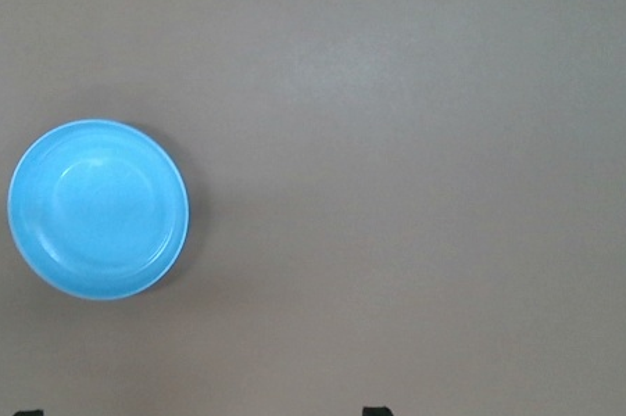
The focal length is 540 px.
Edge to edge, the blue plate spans eight inches.
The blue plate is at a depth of twenty-four inches.
